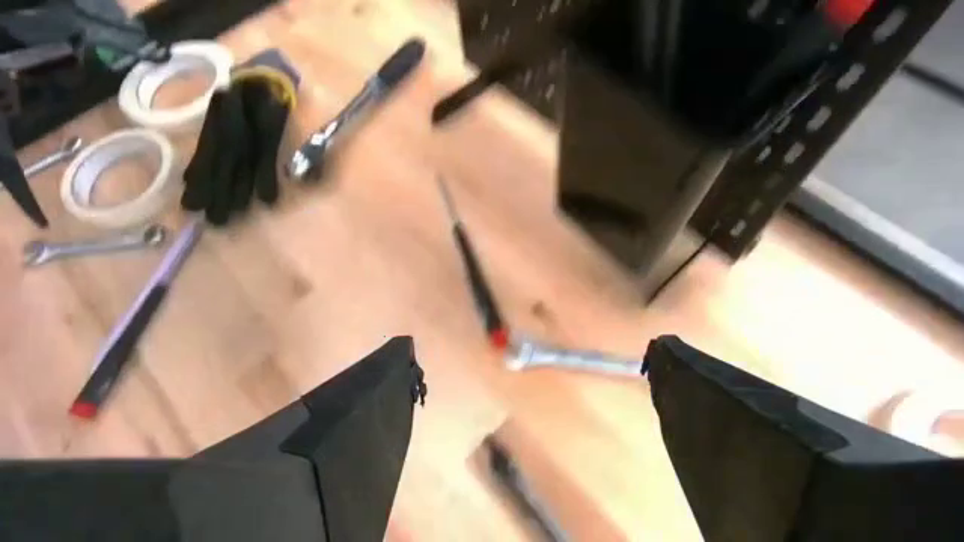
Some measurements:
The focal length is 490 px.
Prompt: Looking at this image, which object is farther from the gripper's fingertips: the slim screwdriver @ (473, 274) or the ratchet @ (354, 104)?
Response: The ratchet.

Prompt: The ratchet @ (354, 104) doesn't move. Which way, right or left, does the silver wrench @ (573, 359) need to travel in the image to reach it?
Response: Left.

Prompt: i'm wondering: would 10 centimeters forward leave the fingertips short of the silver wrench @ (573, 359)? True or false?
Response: True.

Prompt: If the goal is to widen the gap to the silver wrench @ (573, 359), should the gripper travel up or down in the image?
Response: Up.

